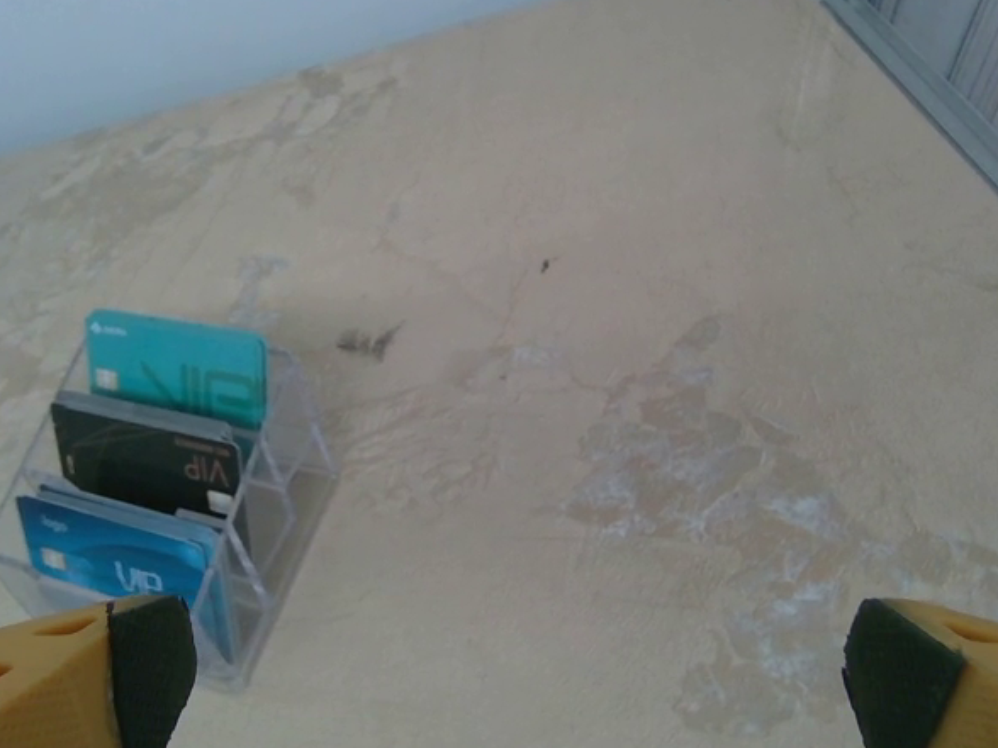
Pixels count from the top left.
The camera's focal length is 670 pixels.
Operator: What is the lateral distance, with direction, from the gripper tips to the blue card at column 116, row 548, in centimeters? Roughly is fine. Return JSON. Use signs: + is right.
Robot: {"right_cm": -15}
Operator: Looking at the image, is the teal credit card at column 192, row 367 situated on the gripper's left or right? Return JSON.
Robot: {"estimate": "left"}
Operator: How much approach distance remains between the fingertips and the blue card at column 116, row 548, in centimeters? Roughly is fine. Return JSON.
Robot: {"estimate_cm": 12}
